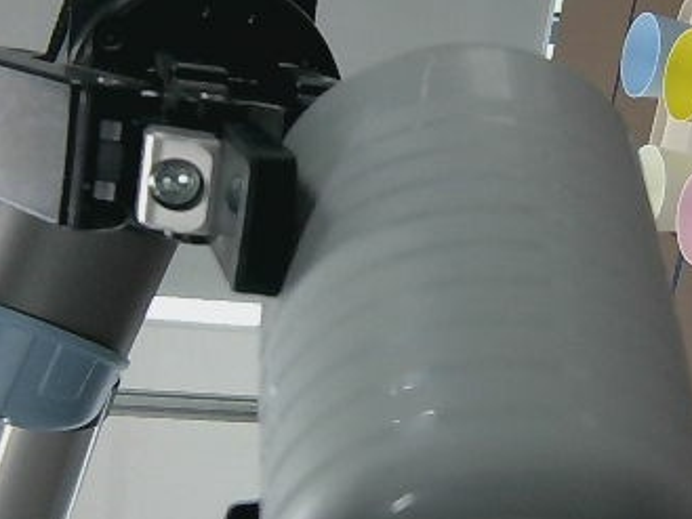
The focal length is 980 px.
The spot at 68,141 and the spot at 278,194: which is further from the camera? The spot at 68,141.
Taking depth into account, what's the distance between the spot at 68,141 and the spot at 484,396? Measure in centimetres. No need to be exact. 10 centimeters.
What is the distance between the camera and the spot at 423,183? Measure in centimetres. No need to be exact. 15 centimeters.
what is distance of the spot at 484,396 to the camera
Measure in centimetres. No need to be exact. 12 centimeters.
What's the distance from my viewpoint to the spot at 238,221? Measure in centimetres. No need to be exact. 15 centimeters.
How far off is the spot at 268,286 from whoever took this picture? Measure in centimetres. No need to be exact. 15 centimeters.
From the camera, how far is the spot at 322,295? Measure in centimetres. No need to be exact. 14 centimeters.
